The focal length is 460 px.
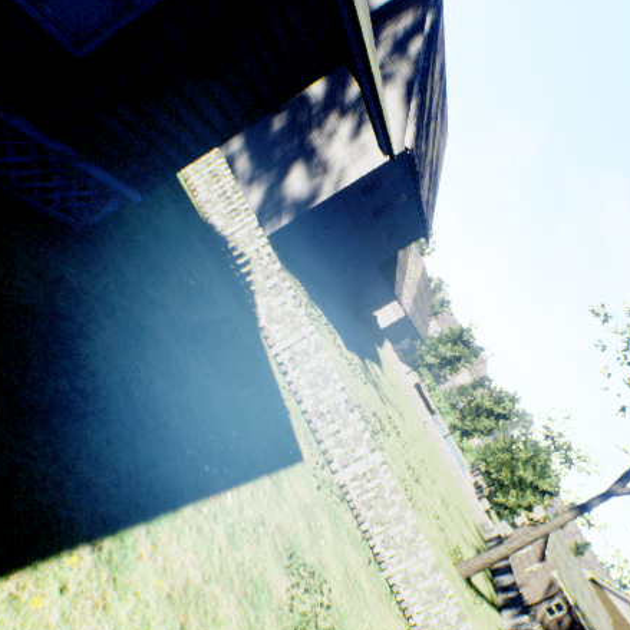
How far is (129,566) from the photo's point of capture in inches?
178

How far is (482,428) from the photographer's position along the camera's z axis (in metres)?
37.1

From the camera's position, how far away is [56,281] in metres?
6.17

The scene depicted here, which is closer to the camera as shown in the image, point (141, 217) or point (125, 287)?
point (125, 287)

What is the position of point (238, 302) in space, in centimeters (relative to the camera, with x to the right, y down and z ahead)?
(-186, -29, 1204)

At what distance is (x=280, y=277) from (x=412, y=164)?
1001 centimetres

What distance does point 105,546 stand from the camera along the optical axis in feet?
14.6

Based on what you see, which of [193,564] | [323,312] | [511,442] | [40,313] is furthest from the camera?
[511,442]

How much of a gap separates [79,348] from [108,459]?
145 centimetres

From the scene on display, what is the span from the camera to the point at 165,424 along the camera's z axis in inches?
251

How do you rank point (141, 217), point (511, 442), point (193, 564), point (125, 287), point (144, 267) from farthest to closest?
point (511, 442), point (141, 217), point (144, 267), point (125, 287), point (193, 564)

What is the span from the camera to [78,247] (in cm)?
705

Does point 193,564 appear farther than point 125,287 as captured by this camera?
No

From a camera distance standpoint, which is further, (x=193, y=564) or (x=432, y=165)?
(x=432, y=165)

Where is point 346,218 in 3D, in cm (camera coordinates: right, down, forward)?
(158, -441, 2174)

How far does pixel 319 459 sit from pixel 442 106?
21.7m

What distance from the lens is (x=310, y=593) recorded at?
7026mm

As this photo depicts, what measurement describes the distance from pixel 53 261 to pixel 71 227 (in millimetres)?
1025

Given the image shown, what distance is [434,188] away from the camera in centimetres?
2689

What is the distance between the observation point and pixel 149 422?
6.10 meters

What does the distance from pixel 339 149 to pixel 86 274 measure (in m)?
14.9

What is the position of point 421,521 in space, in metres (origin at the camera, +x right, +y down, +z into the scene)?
(4.09, 7.93, 16.68)

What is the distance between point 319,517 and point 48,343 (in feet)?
19.5
